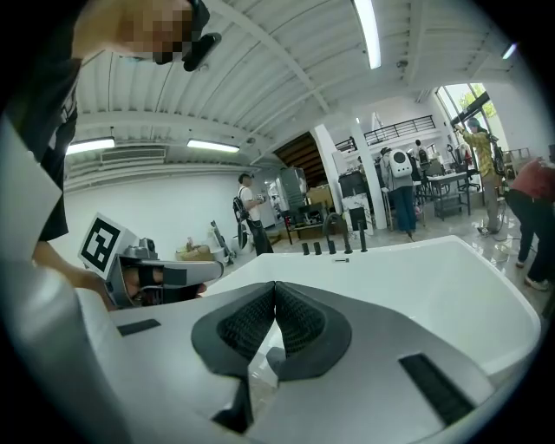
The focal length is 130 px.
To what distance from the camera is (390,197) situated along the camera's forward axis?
192.2 centimetres

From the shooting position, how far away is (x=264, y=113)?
2.24m

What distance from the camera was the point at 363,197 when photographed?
80.07 inches

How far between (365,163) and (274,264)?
2608mm

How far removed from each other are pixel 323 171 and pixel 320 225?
236.3 centimetres

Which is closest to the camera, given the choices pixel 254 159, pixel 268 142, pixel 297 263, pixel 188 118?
pixel 297 263

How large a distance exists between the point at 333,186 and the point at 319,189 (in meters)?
0.36

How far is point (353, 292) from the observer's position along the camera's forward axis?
0.69 metres

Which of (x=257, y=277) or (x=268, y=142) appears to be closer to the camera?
(x=257, y=277)

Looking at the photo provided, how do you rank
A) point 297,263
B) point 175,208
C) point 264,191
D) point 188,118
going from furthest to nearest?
1. point 264,191
2. point 175,208
3. point 188,118
4. point 297,263

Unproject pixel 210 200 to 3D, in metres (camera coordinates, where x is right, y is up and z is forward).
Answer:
(-1.885, 0.478, 3.451)

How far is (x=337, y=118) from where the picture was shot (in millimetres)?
2335

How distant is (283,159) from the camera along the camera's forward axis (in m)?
4.17

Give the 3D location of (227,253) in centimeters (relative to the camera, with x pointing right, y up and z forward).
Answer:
(-117.7, -86.2, 295.4)

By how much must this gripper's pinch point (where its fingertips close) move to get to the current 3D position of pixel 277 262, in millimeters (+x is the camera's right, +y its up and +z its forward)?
(9, -335, 991)

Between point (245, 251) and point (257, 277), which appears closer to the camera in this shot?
point (257, 277)

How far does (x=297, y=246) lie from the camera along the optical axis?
2.89 metres

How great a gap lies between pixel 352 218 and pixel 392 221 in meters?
0.89

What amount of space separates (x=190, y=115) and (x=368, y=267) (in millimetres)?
3039

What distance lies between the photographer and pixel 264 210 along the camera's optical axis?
5038 millimetres

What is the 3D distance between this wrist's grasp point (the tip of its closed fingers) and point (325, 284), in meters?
0.90

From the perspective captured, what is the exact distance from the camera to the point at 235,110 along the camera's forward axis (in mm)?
1946

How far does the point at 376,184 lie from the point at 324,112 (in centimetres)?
192.4

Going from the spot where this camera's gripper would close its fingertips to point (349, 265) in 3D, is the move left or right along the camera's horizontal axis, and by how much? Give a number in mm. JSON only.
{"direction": "right", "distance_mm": 455}

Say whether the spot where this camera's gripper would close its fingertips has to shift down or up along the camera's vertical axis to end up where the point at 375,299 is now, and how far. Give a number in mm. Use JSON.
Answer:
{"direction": "down", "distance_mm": 426}

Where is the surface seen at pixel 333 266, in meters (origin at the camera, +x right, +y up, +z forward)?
(0.372, -0.323, 0.791)
